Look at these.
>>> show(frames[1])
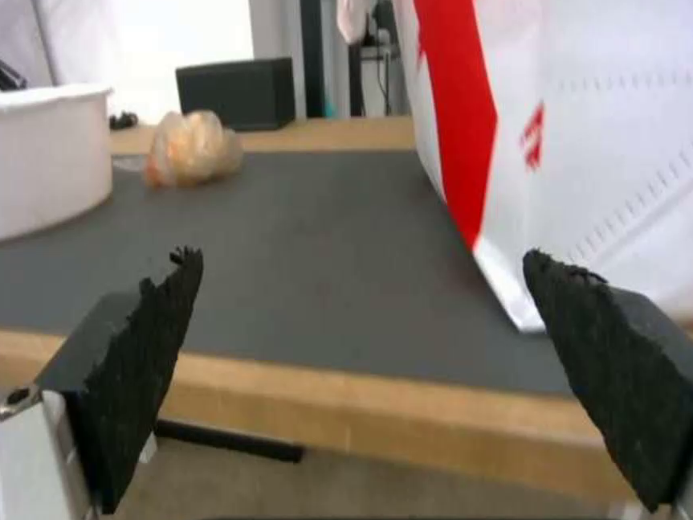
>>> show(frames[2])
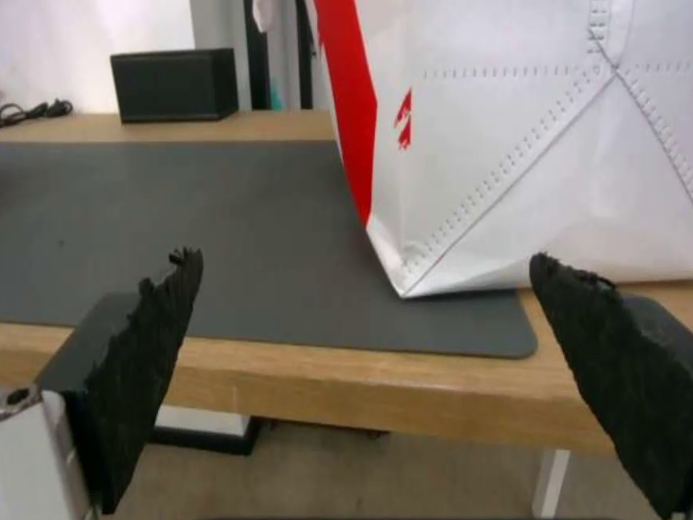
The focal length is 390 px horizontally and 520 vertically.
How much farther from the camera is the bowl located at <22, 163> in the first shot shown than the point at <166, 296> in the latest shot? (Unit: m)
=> 0.248 metres.
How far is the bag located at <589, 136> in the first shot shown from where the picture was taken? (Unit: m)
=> Approx. 0.193 metres.
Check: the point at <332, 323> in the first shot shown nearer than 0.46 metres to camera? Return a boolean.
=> True
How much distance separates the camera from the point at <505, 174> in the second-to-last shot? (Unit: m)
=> Approx. 0.207 metres.
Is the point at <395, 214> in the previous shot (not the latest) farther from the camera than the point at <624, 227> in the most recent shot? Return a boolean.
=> True
